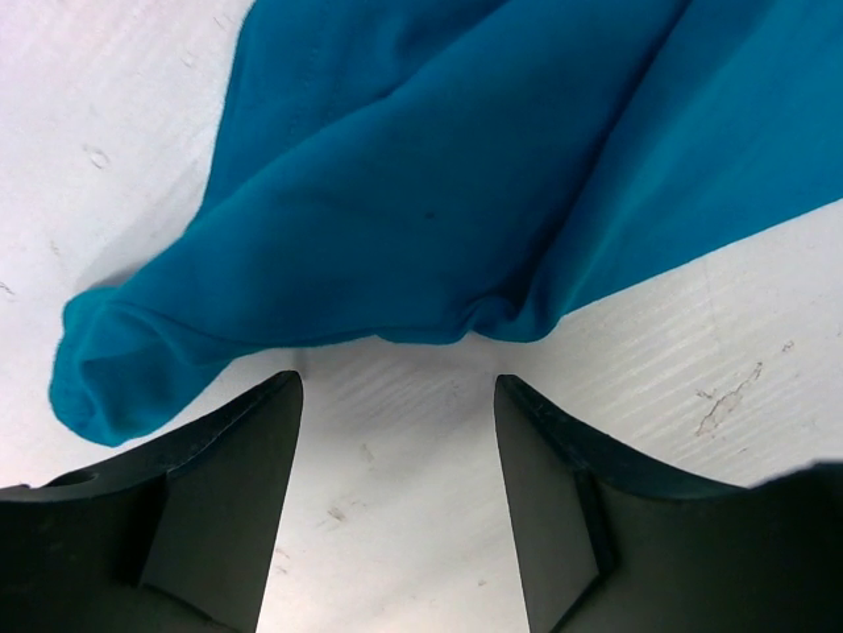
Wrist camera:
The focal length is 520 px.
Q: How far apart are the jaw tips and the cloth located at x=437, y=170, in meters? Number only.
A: 0.063
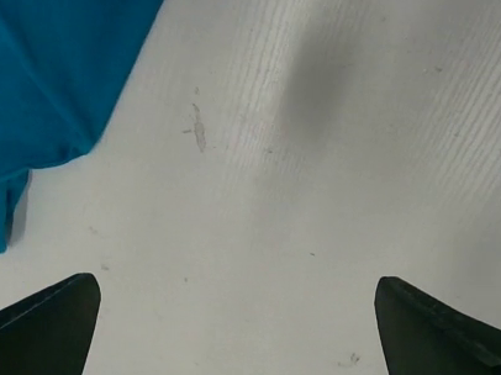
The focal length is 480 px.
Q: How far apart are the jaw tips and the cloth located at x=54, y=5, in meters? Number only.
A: 0.218
